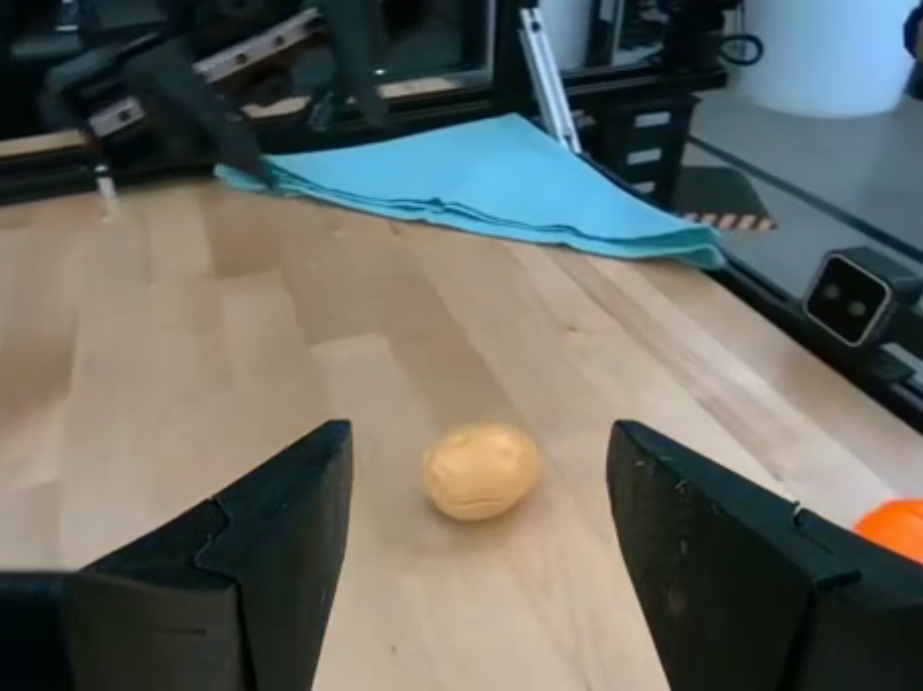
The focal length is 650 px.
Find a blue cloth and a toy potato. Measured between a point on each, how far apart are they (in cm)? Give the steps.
Blue cloth: pixel (466, 178), depth ≈ 56.7 cm
Toy potato: pixel (480, 468), depth ≈ 28.9 cm
Offset in the image plane ≈ 19.5 cm
Depth offset = 56.7 - 28.9 = 27.8 cm
Distance = sqrt(offset in the image plane^2 + depth offset^2) = sqrt(19.5^2 + 27.8^2) = 34.0 cm
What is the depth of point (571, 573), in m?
0.278
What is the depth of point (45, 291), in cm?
46.3
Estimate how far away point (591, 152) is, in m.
0.757
